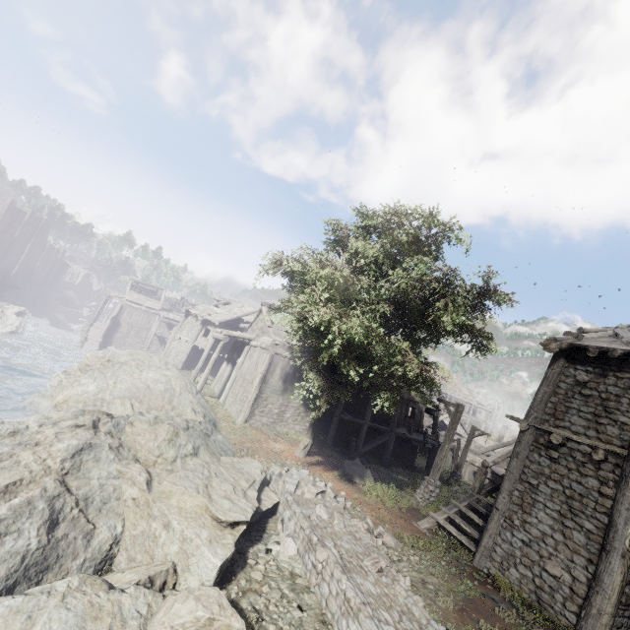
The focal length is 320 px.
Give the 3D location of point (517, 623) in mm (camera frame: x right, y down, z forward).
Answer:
(4892, 7462, 7617)

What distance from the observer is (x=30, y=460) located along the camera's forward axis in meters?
6.79

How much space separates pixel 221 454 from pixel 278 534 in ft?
14.0

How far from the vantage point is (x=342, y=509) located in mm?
10242

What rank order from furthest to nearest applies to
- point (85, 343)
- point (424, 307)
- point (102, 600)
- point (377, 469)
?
point (85, 343) > point (377, 469) > point (424, 307) > point (102, 600)

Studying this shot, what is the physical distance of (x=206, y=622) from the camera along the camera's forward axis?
4918 millimetres

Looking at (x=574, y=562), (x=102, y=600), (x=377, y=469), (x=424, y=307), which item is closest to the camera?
(x=102, y=600)

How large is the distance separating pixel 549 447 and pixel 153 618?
10915 mm

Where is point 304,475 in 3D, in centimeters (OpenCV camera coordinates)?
(-42, 649, 1270)

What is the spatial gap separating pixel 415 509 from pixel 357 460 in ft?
12.0

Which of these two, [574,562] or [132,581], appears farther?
[574,562]

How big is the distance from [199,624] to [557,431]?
34.4 feet

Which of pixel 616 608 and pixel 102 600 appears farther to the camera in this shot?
pixel 616 608

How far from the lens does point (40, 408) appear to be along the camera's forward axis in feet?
48.3

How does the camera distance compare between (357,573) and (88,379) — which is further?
(88,379)

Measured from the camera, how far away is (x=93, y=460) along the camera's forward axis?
785cm

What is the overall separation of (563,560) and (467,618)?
10.3ft

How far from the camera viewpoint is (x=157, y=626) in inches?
190

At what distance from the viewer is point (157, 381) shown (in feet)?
55.1

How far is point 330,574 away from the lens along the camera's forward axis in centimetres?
683

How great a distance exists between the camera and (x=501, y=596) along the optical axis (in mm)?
8578

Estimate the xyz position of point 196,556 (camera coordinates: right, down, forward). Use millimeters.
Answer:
(-2352, 4792, 6246)

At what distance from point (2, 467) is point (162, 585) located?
13.1ft
